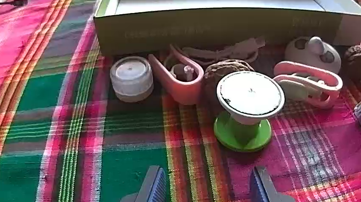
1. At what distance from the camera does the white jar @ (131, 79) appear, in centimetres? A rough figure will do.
15 cm
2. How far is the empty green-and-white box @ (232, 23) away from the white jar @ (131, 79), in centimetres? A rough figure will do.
8 cm
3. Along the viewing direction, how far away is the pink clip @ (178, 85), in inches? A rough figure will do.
6 in
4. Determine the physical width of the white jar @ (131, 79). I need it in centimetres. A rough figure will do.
3 cm
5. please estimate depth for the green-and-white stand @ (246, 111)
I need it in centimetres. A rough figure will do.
12 cm
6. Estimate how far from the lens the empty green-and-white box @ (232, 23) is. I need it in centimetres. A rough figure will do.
18 cm
